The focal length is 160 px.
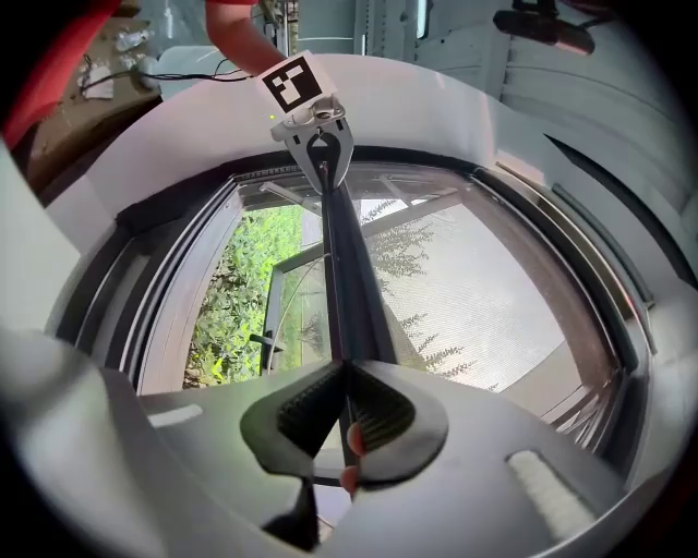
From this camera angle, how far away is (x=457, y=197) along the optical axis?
0.49 meters

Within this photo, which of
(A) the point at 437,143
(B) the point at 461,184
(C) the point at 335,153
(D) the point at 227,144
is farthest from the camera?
(B) the point at 461,184

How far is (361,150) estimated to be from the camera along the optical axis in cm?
37.8

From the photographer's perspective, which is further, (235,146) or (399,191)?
(399,191)

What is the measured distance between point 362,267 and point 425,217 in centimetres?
50.9

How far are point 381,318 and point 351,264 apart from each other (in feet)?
0.18

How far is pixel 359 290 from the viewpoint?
5.27 inches

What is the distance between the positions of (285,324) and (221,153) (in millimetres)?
538

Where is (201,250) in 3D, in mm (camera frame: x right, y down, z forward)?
(-277, -57, 256)

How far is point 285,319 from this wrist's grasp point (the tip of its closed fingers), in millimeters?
465

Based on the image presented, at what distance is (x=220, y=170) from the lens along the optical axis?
1.142ft

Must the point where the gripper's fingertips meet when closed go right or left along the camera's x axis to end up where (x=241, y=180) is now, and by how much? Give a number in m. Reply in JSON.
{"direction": "left", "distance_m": 0.270}

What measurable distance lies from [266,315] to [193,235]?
13.56 inches

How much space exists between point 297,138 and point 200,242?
0.813ft

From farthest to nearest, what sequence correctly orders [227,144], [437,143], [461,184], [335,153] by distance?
[461,184]
[437,143]
[227,144]
[335,153]

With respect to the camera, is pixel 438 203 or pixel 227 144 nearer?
pixel 227 144

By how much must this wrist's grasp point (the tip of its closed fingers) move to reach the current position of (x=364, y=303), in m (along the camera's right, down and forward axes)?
(0.021, -0.035, 0.022)

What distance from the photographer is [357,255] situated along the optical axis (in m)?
0.15

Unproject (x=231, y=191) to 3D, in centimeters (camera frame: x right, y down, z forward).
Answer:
(-28.5, -22.0, 33.6)

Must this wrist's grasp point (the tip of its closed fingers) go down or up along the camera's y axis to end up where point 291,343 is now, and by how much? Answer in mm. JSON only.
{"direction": "down", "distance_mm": 137}

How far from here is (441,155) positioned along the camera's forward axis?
40.3cm

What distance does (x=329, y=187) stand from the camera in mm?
241

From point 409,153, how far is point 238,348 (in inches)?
31.62

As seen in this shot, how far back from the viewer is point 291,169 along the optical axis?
37.0 centimetres

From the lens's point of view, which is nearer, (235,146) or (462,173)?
(235,146)

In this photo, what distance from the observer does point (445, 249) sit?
43.6cm

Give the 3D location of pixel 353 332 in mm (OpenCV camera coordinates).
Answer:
(5, 40, 121)
